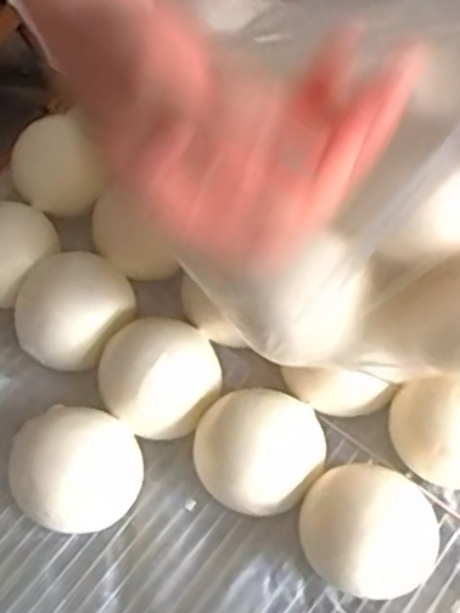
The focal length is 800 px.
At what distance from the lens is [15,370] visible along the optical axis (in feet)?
2.00

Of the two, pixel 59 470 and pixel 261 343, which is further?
pixel 59 470

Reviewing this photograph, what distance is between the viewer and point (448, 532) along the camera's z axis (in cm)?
54.2

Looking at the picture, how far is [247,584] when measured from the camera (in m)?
0.54

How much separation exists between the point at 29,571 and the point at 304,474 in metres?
0.20

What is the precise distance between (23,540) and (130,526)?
7.6 centimetres

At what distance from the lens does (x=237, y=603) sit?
52.9cm

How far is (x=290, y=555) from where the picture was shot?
54.1cm

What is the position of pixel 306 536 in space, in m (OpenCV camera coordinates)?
(0.050, 0.151, 0.516)

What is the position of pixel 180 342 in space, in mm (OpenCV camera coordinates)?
(-34, 25, 558)

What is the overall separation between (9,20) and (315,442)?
72.5cm

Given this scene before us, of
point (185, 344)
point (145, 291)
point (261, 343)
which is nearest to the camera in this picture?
point (261, 343)

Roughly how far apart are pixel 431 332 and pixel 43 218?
0.34 metres

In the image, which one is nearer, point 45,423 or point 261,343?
point 261,343

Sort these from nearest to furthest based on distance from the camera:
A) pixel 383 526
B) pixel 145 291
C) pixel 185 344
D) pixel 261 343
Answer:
pixel 261 343, pixel 383 526, pixel 185 344, pixel 145 291

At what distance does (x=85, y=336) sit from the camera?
577mm

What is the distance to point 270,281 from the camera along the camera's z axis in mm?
424

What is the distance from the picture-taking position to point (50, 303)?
0.58m

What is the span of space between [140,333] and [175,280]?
0.08 m

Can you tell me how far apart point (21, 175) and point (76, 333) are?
16.1cm

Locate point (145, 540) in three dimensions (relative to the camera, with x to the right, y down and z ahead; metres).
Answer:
(-0.059, 0.164, 0.554)

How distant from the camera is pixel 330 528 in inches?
19.84

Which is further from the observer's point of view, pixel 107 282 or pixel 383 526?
pixel 107 282
